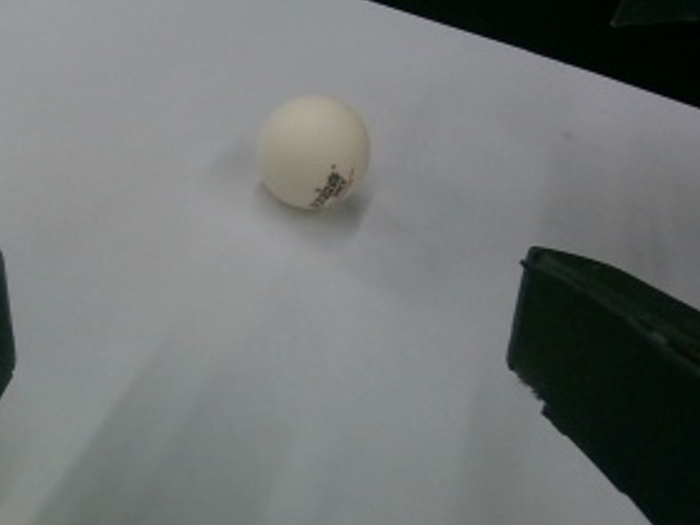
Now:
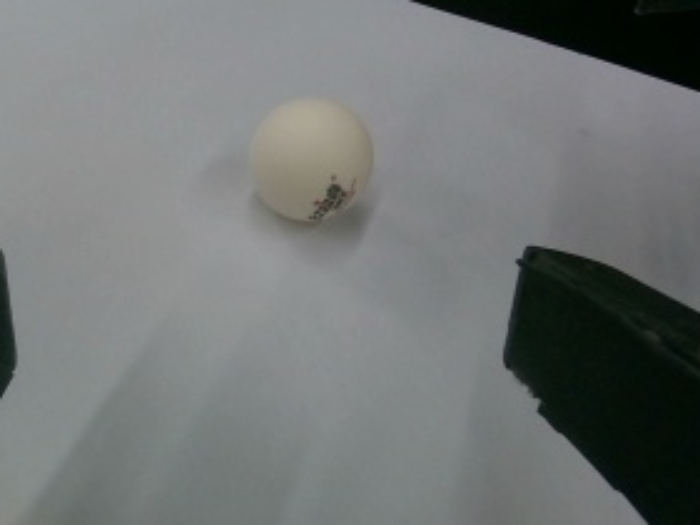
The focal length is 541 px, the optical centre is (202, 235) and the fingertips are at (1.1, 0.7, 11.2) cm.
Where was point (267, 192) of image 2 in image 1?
[273, 182]
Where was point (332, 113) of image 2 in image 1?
[333, 109]
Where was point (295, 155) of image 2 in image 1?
[298, 146]
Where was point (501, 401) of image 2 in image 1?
[500, 396]
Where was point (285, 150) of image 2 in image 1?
[290, 142]
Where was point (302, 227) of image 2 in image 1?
[304, 214]
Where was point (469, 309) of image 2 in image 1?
[462, 294]
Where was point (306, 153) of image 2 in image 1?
[309, 144]
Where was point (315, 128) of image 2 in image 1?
[317, 122]
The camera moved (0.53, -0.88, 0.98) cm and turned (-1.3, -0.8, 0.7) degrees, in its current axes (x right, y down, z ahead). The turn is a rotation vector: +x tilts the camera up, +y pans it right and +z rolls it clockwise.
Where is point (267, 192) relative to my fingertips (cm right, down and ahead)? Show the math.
In image 1: (273, 182)
Lens distortion: small
With the camera's turn undone = (273, 182) rotated by (1.3, 0.8, -0.7) degrees = (280, 169)
Parallax in y = 169 − 192 = -23 px
Pixels from centre = 169 − 235 = -66 px
Depth = (focal length × move down − pixels from centre × move ahead) / parallax = (541 × (-0.88) − (-66) × 0.98) / (-23) = (-476.08 − (-64.68)) / (-23) = -411.4 / (-23) = 17.9 cm
Right of the camera = (x − centre x) × depth / focal length = (267 − 202) × 17.9 / 541 = 2.2 cm
Down from the camera = (y − centre y) × depth / focal length = (192 − 235) × 17.9 / 541 = -1.4 cm
From the fingertips = (right, down, depth) − fingertips = (2.2, -1.4, 17.9) − (1.1, 0.7, 11.2) = (1.1, -2.1, 6.7) cm
Between the fingers? no
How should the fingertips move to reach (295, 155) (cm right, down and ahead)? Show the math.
In image 1: (298, 146)
Lens distortion: small
With the camera's turn undone = (298, 146) rotated by (1.3, 0.8, -0.7) degrees = (305, 132)
Parallax in y = 132 − 155 = -23 px
Pixels from centre = 132 − 235 = -103 px
Depth = (focal length × move down − pixels from centre × move ahead) / parallax = (541 × (-0.88) − (-103) × 0.98) / (-23) = (-476.08 − (-100.94)) / (-23) = -375.14 / (-23) = 16.3 cm
Right of the camera = (x − centre x) × depth / focal length = (295 − 202) × 16.3 / 541 = 2.8 cm
Down from the camera = (y − centre y) × depth / focal length = (155 − 235) × 16.3 / 541 = -2.4 cm
From the fingertips = (right, down, depth) − fingertips = (2.8, -2.4, 16.3) − (1.1, 0.7, 11.2) = (1.7, -3.1, 5.1) cm
Between the fingers? no
